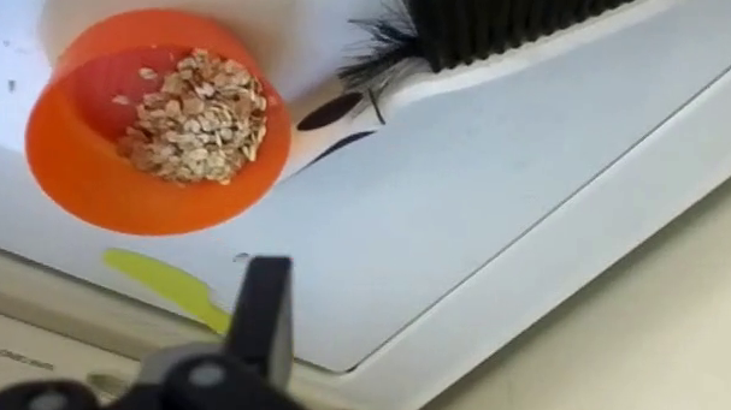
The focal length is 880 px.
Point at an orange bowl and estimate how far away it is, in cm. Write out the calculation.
Location: (92, 182)
Opposite edges: (83, 33), (218, 224)
Size in the image = √((218 - 83)² + (224 - 33)²) = 234 px
Physical size ≈ 11.6 cm
Depth = focal length × physical size / size in the image = 880 × 11.6 / 234 = 43.6 cm
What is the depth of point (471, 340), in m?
0.671
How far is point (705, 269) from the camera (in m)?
0.666
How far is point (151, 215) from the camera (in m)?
0.451
